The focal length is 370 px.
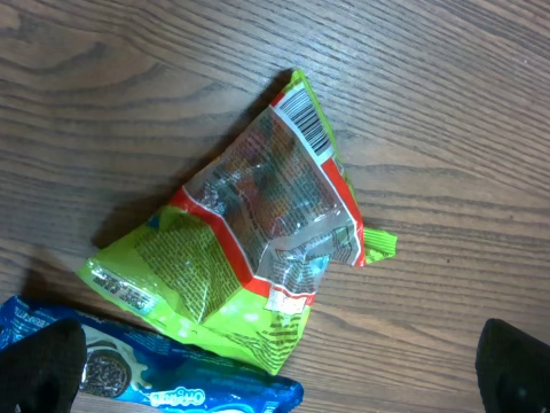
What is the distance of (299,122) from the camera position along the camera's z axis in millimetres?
184

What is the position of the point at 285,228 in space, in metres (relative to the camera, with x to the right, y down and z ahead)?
(0.005, 0.011, 0.189)

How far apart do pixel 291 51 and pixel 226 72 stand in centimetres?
3.8

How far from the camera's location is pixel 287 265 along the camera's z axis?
0.687 feet

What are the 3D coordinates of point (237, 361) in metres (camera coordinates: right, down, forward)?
(-0.025, 0.105, 0.251)

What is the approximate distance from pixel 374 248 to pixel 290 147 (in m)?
0.088

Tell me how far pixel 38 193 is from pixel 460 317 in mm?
304

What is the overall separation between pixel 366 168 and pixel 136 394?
19.2cm

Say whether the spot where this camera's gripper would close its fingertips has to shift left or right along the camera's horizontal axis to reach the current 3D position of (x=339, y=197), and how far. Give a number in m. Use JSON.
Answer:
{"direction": "right", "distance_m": 0.033}

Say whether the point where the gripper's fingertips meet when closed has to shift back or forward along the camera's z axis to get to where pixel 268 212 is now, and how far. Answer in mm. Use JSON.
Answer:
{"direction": "forward", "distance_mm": 95}

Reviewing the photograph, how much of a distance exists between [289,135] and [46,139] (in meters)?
0.131

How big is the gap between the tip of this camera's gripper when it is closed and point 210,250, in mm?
114

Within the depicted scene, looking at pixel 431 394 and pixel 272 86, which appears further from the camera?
pixel 431 394

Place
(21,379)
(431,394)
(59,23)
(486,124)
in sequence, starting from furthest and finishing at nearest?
(431,394) > (486,124) > (59,23) > (21,379)

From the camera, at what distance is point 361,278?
262 mm

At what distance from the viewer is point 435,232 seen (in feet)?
0.852

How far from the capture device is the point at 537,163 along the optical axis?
0.256 meters

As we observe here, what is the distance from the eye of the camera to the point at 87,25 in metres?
0.187

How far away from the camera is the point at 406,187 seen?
0.245m

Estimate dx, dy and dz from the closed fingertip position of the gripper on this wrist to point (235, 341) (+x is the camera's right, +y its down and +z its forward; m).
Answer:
(-0.024, 0.050, 0.138)

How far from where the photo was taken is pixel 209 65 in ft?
0.662

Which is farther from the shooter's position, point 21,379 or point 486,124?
point 486,124

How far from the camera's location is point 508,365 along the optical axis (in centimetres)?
7.6

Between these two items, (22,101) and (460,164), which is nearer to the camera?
(22,101)

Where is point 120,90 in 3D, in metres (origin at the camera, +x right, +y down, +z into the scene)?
(-0.082, -0.062, 0.198)

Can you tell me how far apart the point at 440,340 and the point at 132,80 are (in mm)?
286

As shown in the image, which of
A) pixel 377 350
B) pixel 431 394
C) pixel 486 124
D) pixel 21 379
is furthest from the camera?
pixel 431 394
